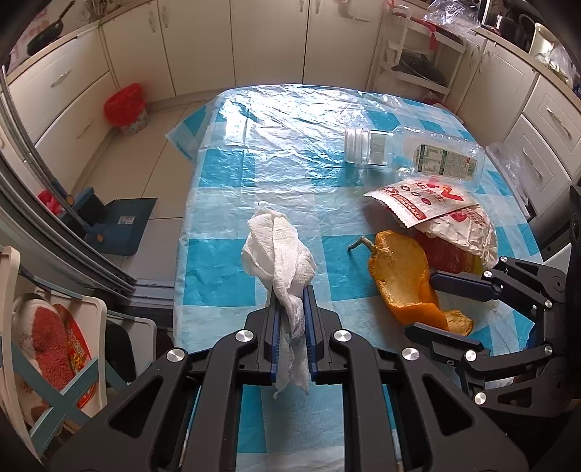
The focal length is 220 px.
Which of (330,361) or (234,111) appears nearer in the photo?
(330,361)

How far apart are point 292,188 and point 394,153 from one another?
0.124 m

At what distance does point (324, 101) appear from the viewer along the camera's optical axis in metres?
0.303

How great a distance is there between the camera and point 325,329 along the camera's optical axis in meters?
0.085

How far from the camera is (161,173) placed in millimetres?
795

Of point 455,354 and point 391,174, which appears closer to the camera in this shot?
point 455,354

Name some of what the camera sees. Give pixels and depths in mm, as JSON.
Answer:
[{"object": "red-lined bin", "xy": [125, 109], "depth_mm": 786}, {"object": "blue dustpan", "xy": [123, 222], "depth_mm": 650}, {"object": "orange peel", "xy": [399, 269], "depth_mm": 154}, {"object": "blue-and-white checked tablecloth", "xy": [291, 145], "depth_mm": 243}, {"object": "crumpled white paper towel", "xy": [279, 247], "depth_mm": 118}]

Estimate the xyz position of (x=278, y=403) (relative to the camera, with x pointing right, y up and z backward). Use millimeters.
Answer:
(-7, -112, -120)

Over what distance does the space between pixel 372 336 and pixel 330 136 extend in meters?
0.230

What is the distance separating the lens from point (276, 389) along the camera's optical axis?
0.124m

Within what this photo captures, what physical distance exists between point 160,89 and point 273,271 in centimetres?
140.1

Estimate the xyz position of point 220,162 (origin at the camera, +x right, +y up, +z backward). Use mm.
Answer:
(-73, 79, -222)

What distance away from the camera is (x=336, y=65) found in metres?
0.912

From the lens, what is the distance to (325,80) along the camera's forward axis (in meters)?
1.004

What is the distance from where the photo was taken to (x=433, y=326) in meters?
0.119

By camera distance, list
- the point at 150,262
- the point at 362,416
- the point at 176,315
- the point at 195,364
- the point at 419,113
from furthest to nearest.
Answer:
the point at 150,262 > the point at 419,113 > the point at 176,315 > the point at 195,364 > the point at 362,416

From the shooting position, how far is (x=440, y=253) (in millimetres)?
171

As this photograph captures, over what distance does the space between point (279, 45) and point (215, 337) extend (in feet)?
4.011
